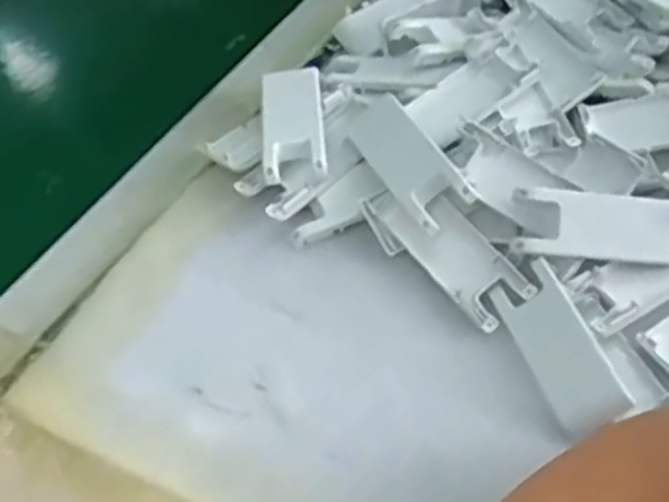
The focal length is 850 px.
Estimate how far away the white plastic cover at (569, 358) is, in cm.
47.7
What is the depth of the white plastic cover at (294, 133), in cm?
55.2
